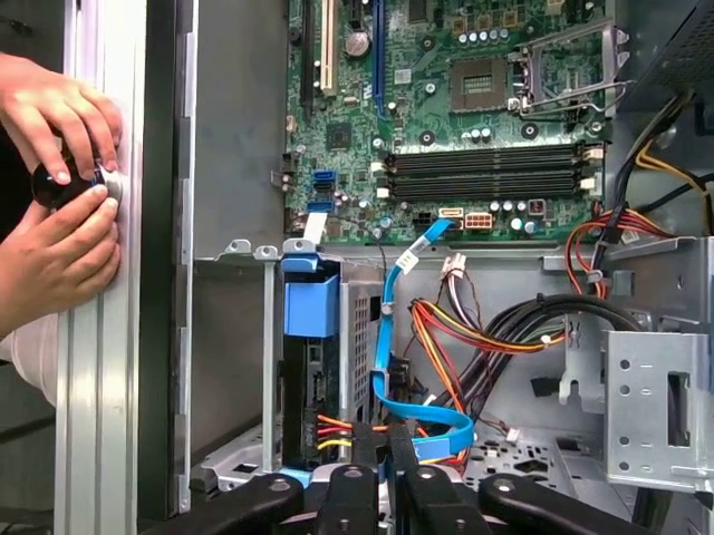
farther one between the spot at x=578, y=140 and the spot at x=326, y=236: the spot at x=326, y=236
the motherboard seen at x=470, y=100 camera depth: 33.5 centimeters
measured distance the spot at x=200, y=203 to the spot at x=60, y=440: 35.8 centimeters
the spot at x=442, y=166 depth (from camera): 33.6 centimeters
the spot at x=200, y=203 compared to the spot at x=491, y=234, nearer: the spot at x=200, y=203
